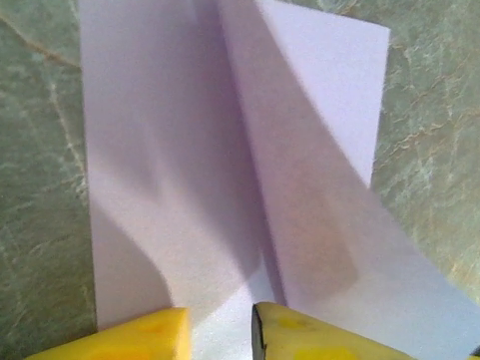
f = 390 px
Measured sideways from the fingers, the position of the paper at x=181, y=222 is 0.9 centimetres to the left.
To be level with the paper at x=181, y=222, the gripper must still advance 0.7 centimetres.
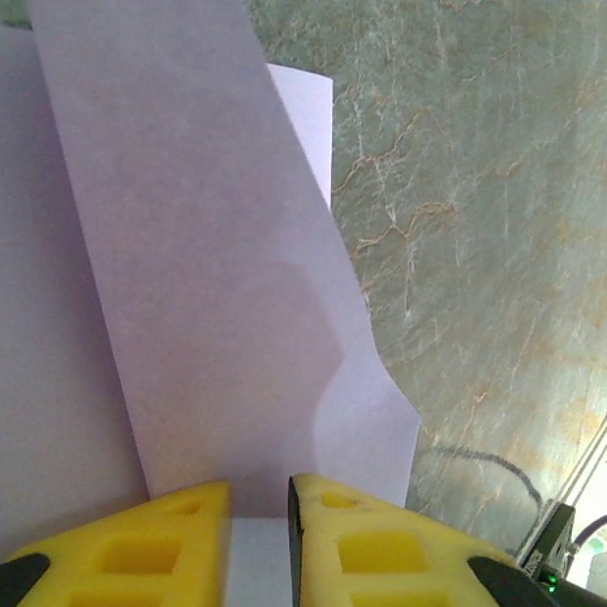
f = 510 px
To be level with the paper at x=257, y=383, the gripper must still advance 0.8 centimetres.
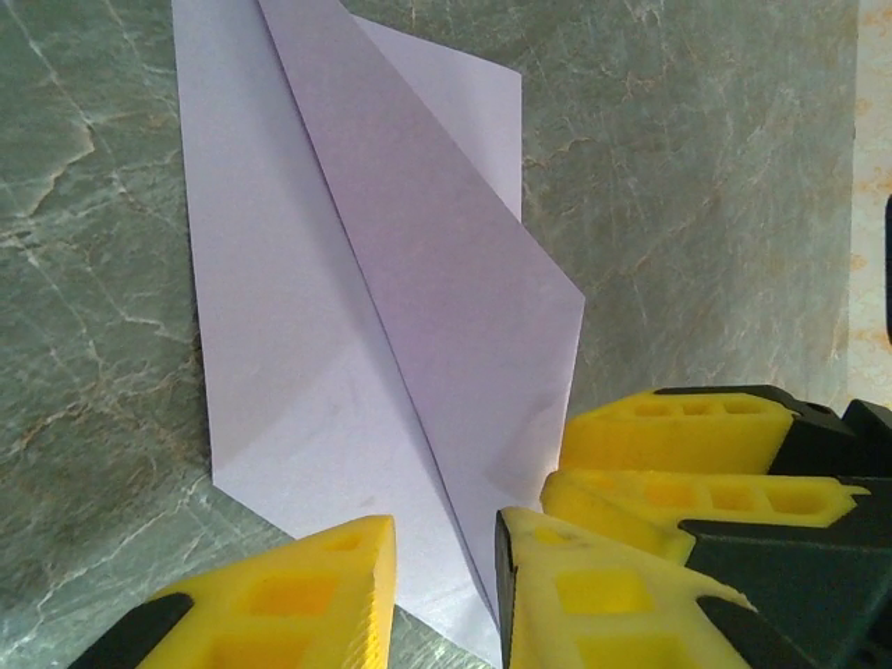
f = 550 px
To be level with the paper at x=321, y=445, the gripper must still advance 3.6 centimetres.
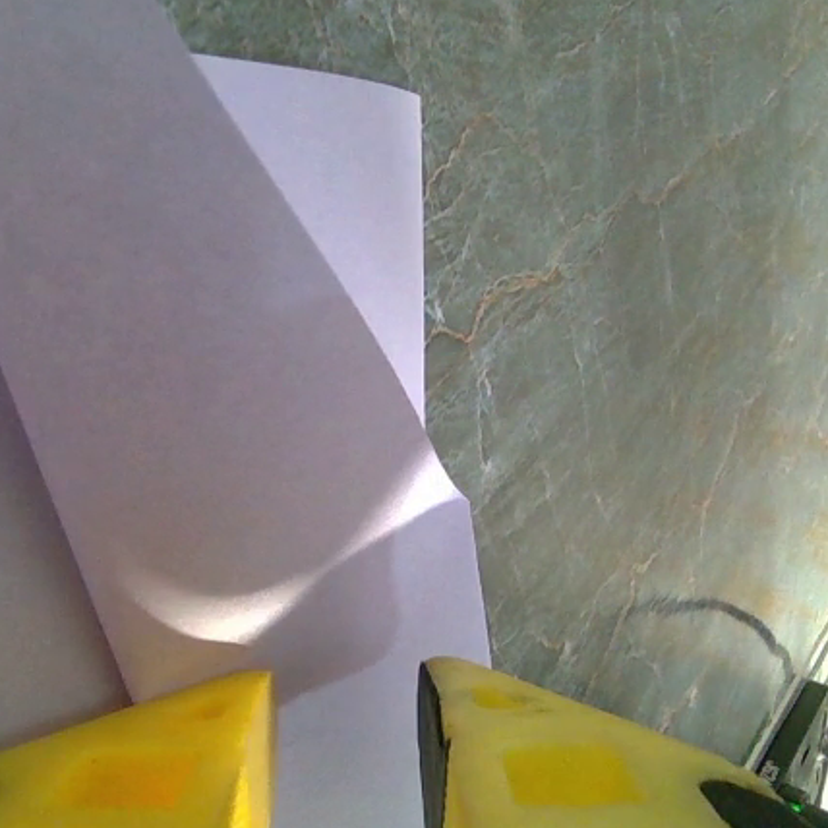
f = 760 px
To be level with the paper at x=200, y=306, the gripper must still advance 1.0 centimetres.
